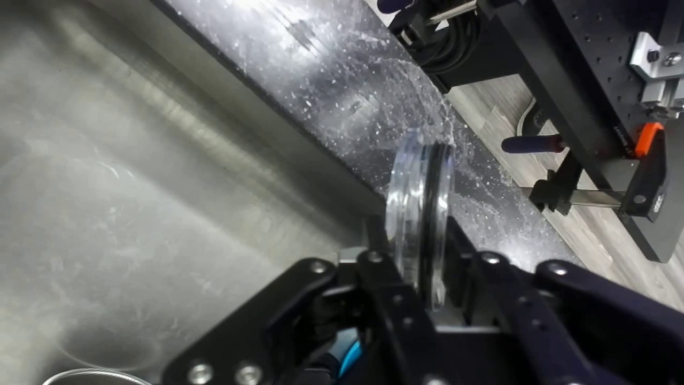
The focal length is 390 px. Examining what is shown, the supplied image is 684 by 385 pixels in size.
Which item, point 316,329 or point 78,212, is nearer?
point 316,329

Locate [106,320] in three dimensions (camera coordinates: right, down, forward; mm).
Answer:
(-186, 100, 311)

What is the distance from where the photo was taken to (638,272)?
80.28 inches

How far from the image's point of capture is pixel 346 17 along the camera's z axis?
0.233m

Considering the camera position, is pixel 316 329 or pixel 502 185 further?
pixel 502 185

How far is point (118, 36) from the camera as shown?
10.54 inches

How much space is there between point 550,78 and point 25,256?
1.440 ft

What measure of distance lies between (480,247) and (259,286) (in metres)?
0.199

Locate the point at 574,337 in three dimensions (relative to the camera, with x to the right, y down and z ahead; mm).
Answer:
(69, 43, 116)

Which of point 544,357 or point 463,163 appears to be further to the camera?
point 463,163

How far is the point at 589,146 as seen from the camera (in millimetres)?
387

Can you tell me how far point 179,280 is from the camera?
1.088 feet

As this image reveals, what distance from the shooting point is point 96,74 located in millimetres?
272

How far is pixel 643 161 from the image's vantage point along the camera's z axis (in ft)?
1.300

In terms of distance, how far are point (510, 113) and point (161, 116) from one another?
1.482 metres

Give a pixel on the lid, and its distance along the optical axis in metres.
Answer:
(420,208), 0.153 metres

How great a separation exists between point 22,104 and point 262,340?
0.902ft

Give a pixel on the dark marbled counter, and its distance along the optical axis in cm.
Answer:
(342,107), 23.7 cm

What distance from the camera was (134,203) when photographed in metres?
0.306
